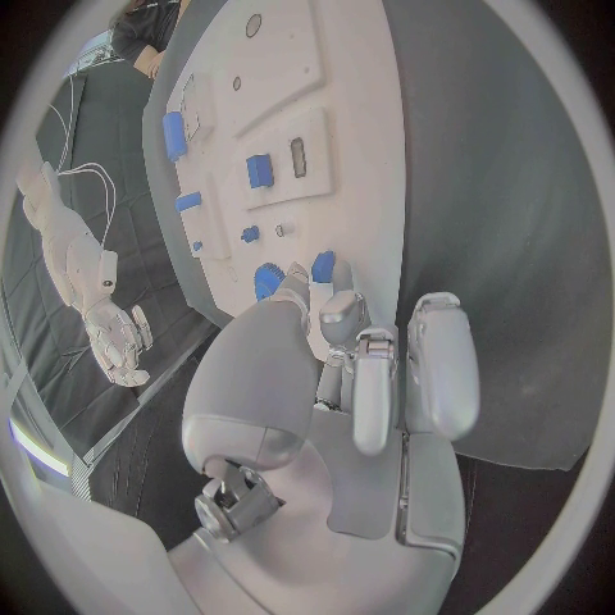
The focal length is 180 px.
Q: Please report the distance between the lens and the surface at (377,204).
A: 0.107 m from the camera.
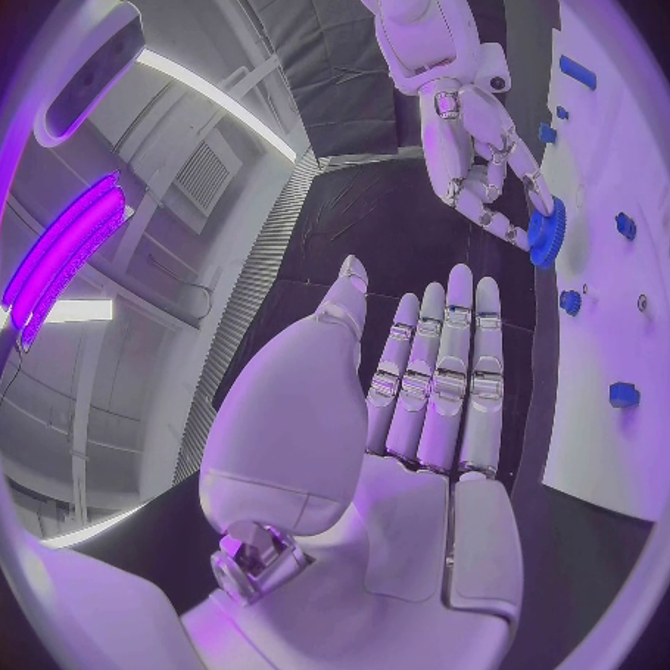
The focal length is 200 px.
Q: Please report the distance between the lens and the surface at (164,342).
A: 1.565 m from the camera.
